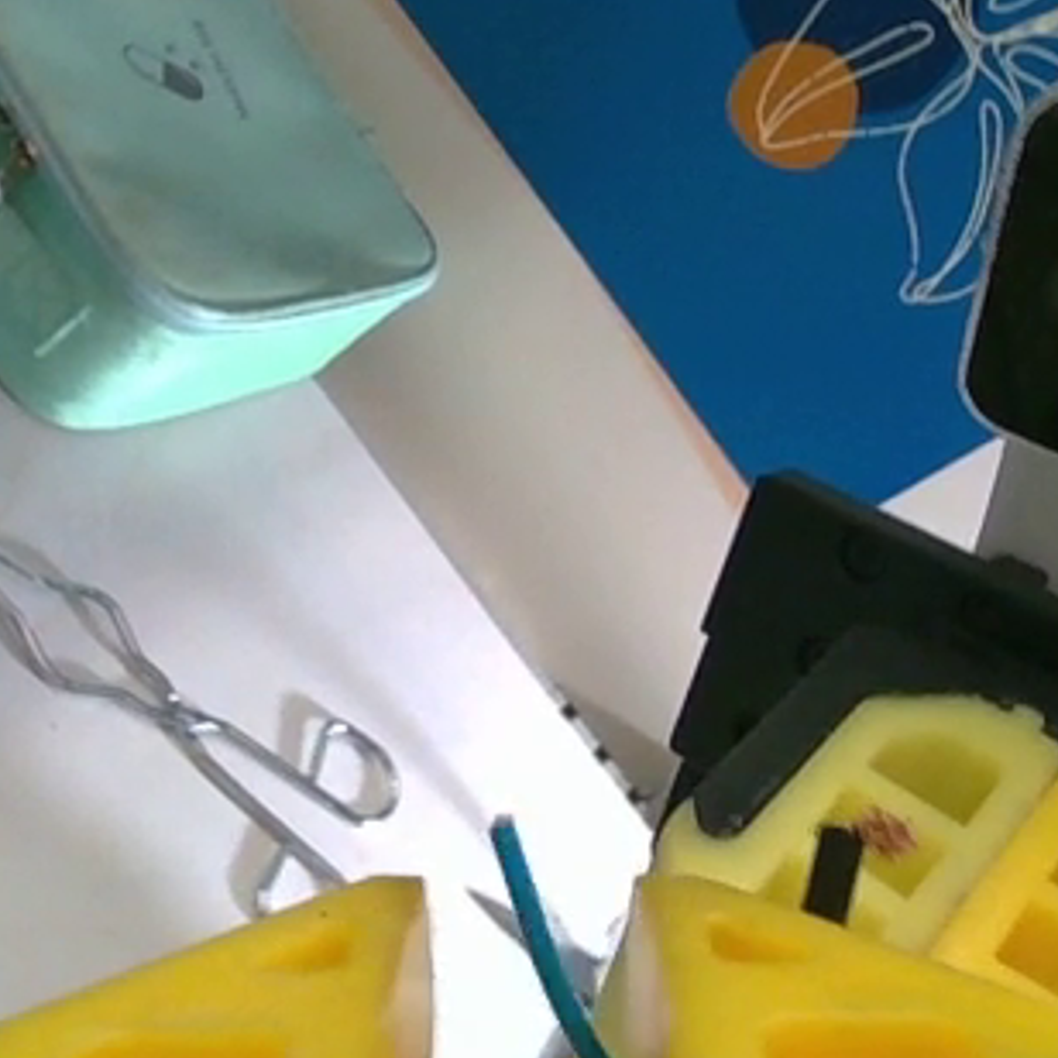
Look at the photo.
Does the circle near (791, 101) fall inside the left half of the frame? no
Swinging the camera right or left: which one points it more away from the circle? left
